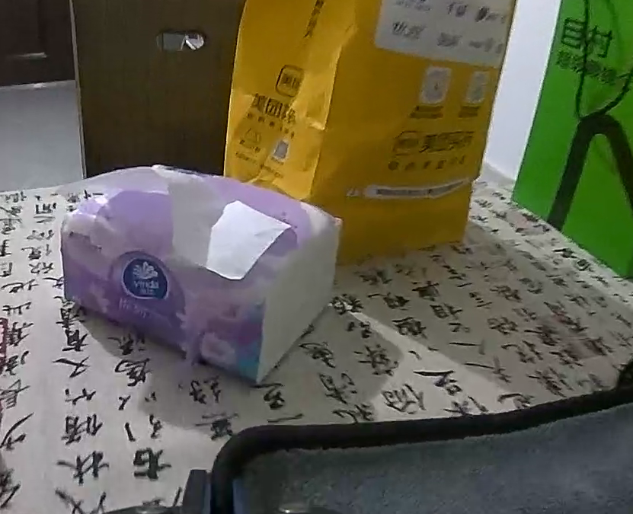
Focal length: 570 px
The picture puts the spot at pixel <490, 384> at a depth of 315 mm.
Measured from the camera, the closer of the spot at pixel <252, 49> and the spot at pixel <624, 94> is the spot at pixel <252, 49>.
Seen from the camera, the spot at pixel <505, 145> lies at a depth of 1254 mm.
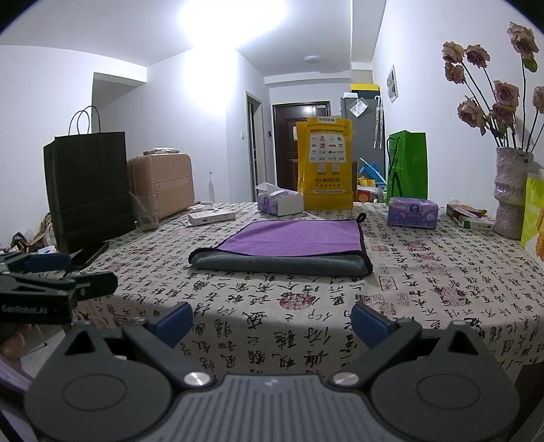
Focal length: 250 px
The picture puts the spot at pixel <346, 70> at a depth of 3734 mm.
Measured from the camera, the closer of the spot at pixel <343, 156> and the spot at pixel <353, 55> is the spot at pixel <343, 156>.
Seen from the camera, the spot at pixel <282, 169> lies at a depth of 5020 mm.
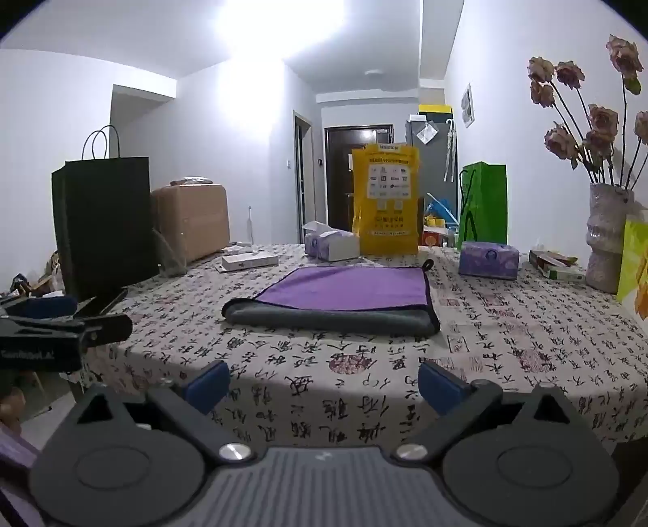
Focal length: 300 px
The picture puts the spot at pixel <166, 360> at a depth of 314 mm.
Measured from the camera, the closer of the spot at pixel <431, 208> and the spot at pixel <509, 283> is the spot at pixel <509, 283>.
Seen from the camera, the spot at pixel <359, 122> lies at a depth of 4493 mm.
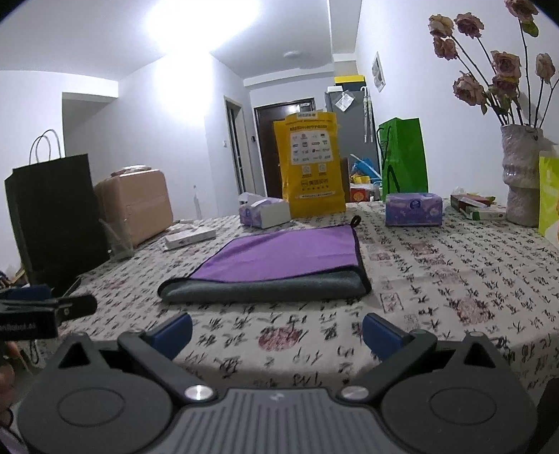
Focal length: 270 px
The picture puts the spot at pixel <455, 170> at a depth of 1038 mm.
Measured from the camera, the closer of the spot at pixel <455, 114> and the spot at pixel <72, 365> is the spot at pixel <72, 365>.
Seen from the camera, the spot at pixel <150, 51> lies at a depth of 2559 mm.
